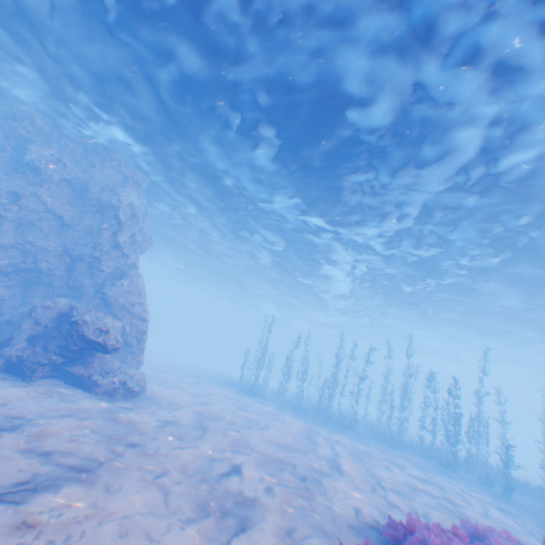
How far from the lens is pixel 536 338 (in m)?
27.8

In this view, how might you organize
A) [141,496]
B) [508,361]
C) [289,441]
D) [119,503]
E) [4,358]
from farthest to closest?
1. [508,361]
2. [289,441]
3. [4,358]
4. [141,496]
5. [119,503]

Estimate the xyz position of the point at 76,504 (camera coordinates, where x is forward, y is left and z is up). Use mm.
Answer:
(4582, 3300, -3902)

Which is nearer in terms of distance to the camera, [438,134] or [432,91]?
[432,91]

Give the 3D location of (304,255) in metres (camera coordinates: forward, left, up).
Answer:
(24.42, -2.86, 1.56)

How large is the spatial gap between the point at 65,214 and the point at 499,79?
19583mm

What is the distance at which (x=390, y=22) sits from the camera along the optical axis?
7.66 metres

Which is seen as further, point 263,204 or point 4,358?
point 263,204

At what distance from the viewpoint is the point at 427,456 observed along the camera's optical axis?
18.7m

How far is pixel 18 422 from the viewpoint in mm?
6766

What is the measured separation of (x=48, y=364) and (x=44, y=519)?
26.4 feet

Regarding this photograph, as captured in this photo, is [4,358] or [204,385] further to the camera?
[204,385]

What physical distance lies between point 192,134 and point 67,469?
46.0ft

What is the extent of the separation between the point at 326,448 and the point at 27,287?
17204 millimetres

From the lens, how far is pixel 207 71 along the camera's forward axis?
10555 millimetres

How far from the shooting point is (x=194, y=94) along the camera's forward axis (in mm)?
11703

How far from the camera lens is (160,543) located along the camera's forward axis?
4.29 meters

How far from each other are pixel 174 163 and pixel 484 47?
49.7ft

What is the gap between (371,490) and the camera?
9367 millimetres

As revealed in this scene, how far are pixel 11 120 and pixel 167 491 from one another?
2042cm

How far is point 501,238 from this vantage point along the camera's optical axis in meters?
14.9

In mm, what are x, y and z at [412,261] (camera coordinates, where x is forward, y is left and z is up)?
(19953, -10257, 842)

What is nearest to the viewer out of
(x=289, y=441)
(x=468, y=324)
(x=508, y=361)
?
(x=289, y=441)
